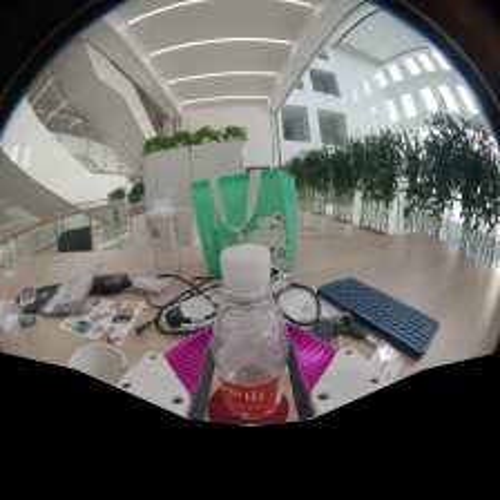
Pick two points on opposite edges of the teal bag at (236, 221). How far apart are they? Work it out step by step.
Real size ≈ 24.4 cm
Opposite edges: (196, 224), (292, 218)
Size in pixels = sqrt((292 - 196)^2 + (224 - 218)^2) = 96 px
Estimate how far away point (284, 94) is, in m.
5.240
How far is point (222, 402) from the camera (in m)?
0.161
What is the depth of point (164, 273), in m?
0.490
